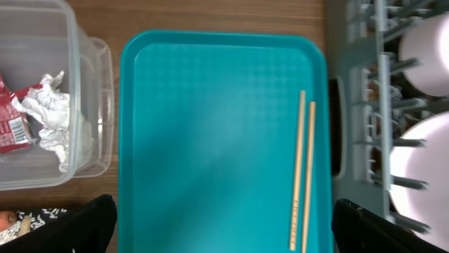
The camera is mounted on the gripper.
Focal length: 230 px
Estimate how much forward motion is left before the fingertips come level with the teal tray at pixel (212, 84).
It's 261 millimeters.
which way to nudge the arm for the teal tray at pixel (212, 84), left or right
Should be left.
